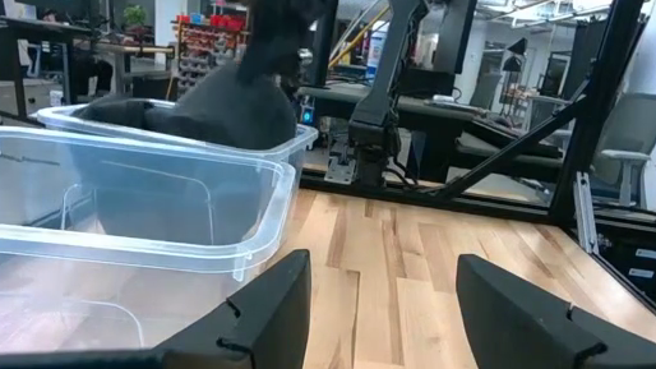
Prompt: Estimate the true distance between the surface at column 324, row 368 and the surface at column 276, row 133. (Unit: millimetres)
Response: Straight line: 260 millimetres.

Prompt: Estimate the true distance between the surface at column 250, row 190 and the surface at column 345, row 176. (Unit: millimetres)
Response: Straight line: 416 millimetres.

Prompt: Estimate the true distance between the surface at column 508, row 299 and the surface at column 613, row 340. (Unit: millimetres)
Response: Straight line: 20 millimetres.

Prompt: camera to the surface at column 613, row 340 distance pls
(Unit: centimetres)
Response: 6.1 centimetres or so.

